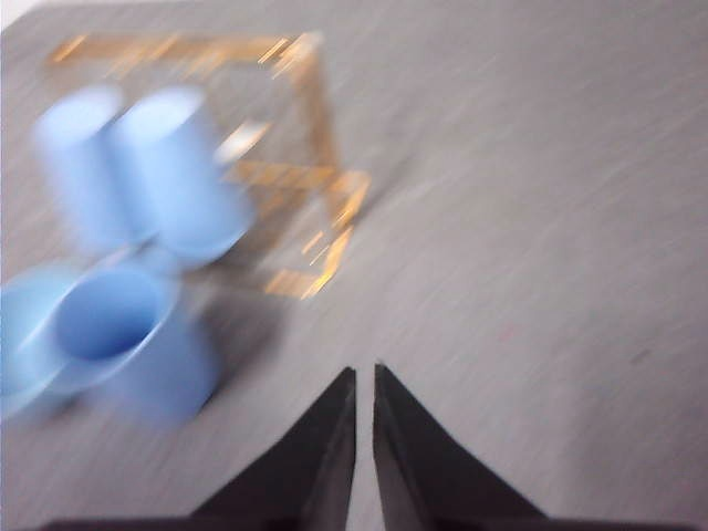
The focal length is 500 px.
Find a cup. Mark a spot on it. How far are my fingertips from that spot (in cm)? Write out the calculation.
Where the fingertips would meet: pixel (366, 383), depth ≈ 12.3 cm
Cup: pixel (100, 196), depth ≈ 40.4 cm
Forward = object depth - fingertip depth = 40.4 - 12.3 = 28.1 cm
Right of the fingertips ≈ -21.2 cm
Down from the fingertips ≈ -8.4 cm
Total distance = √(forward² + right² + down²) = √(28.1² + (-21.2)² + (-8.4)²) = 36.2 cm
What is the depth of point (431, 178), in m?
0.488
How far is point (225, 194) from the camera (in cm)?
39.8
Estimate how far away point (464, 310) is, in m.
0.393
